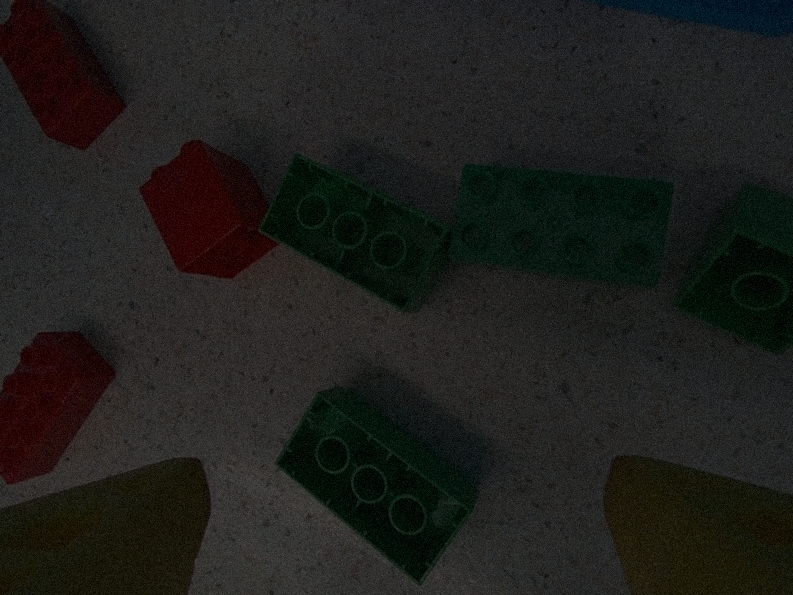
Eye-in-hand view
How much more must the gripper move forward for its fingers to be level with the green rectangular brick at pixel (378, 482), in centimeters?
6cm
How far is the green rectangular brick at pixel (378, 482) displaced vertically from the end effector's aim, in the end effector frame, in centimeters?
Down 6cm
